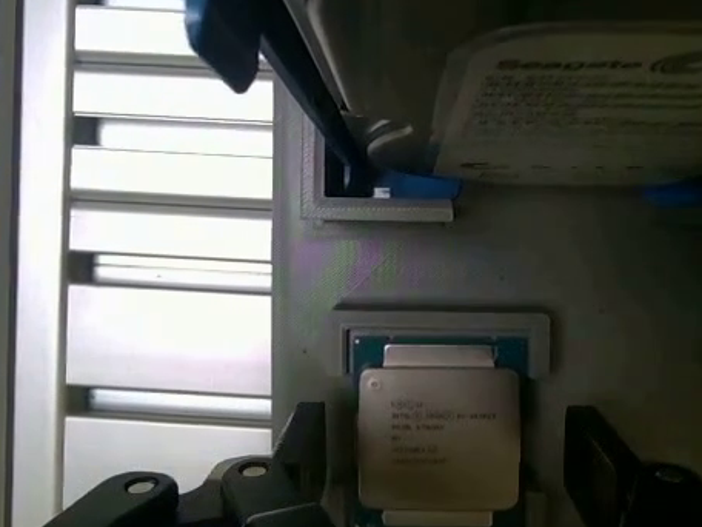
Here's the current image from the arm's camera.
Question: Calculate the distance from the cpu at pixel (439, 432) to the hard drive at pixel (659, 102). Use millimeters.
Answer: 110mm

Question: How distant is the surface at (177, 218) from the surface at (681, 426)? Use millimeters.
Answer: 155mm

Question: Does the camera see the cpu at pixel (439, 432) from a shorter distance than the hard drive at pixel (659, 102)? (Y/N)
Answer: N

